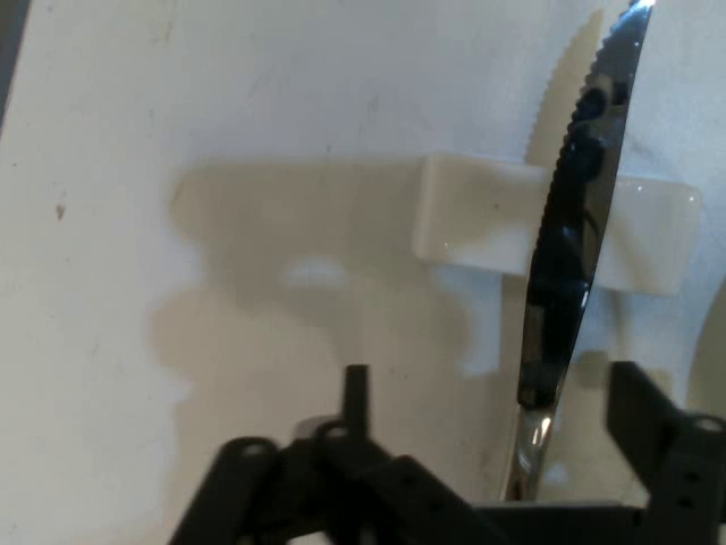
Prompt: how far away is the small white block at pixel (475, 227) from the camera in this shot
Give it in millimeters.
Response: about 194 millimeters

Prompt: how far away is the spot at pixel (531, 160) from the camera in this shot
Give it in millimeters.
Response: about 203 millimeters

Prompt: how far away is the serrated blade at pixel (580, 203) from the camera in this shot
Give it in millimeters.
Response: about 182 millimeters

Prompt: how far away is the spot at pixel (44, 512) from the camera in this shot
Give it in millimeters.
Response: about 242 millimeters

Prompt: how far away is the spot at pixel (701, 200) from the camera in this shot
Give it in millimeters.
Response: about 184 millimeters

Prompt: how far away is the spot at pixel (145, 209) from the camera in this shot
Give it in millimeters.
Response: about 222 millimeters

